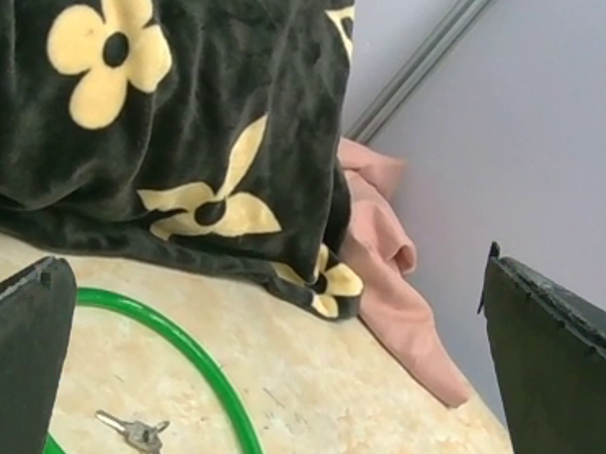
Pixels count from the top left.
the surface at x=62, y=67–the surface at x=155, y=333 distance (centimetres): 22.5
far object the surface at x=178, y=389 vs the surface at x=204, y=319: surface at x=204, y=319
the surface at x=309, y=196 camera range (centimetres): 69.4
